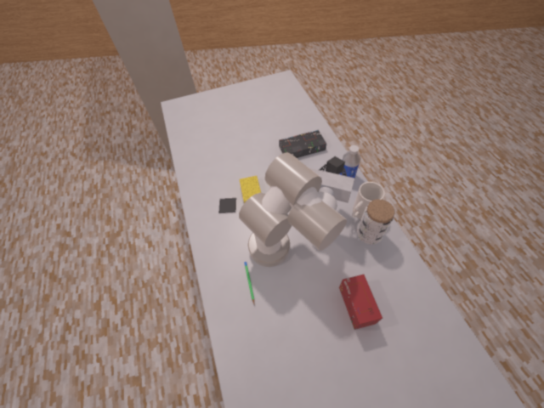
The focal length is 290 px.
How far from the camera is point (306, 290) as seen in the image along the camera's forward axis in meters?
0.850

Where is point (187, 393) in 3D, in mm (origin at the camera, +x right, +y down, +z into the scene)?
(-402, 900, 1369)

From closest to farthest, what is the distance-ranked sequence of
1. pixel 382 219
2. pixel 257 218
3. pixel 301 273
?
pixel 257 218
pixel 382 219
pixel 301 273

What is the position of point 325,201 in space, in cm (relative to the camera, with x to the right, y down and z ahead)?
(13.6, -0.5, 72.7)

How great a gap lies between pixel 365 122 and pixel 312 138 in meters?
1.398

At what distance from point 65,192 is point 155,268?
39.27 inches

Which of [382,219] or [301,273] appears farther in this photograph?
[301,273]

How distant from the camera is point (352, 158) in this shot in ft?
3.186

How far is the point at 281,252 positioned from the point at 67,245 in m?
1.658

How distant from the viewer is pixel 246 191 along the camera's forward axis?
1014 millimetres

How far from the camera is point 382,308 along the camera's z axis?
0.811 m

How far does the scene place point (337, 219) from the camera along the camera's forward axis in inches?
26.62

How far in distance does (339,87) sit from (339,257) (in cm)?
214.3

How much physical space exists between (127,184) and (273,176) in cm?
173.7

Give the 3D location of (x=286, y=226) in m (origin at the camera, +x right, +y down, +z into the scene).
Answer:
(0.037, 0.060, 0.764)

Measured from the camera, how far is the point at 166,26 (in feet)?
4.545

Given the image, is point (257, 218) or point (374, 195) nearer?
point (257, 218)

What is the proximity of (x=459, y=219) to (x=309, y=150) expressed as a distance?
1.274 m

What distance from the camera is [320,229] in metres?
0.672

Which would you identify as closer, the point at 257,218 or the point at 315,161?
the point at 257,218

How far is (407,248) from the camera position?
90.7 cm

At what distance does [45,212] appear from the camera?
2003 millimetres

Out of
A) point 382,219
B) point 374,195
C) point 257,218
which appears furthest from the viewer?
point 374,195
